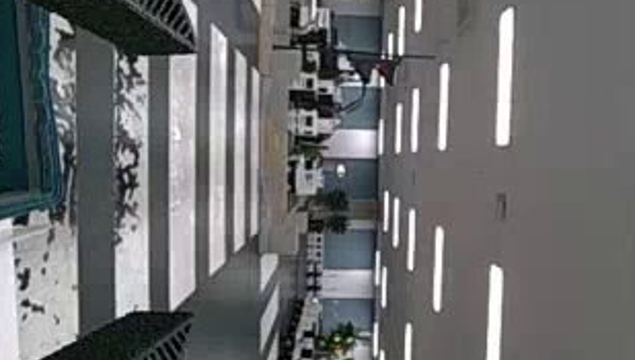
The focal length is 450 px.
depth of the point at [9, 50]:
1.2 feet
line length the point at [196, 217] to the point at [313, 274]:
35.1 feet
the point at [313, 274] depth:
46.0 feet
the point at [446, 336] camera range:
19.1 feet
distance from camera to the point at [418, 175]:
27.2 feet
